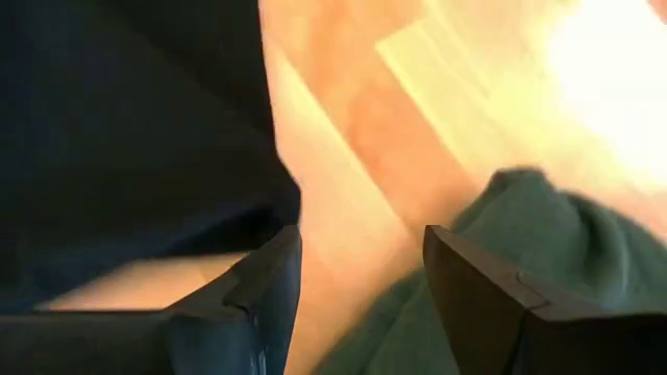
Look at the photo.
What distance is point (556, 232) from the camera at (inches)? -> 6.4in
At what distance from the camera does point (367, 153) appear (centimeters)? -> 17.6cm
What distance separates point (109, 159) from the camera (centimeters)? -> 15.0cm
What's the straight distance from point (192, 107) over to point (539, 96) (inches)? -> 7.9in
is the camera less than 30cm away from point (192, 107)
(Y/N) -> Y
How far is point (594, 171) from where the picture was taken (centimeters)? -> 20.4cm
